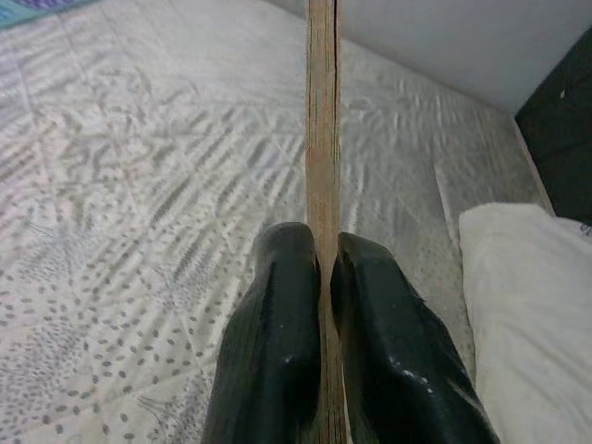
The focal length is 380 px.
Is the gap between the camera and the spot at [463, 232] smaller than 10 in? no
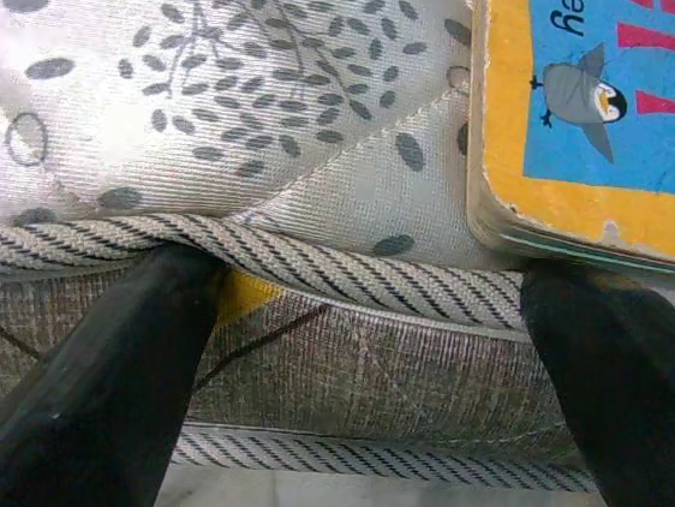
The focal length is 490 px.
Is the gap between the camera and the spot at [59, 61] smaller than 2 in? no
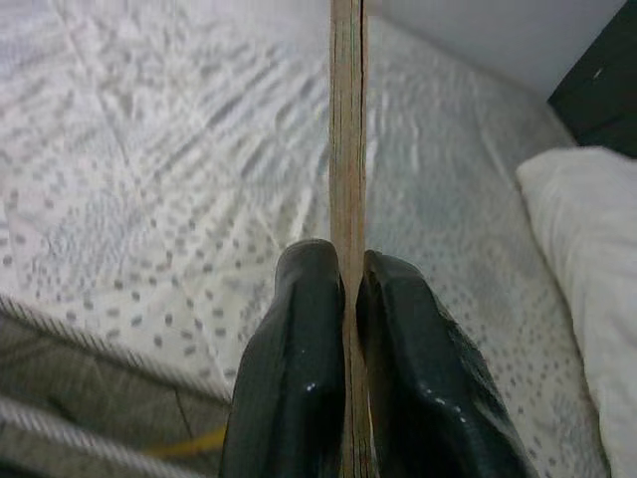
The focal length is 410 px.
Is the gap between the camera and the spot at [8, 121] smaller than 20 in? yes
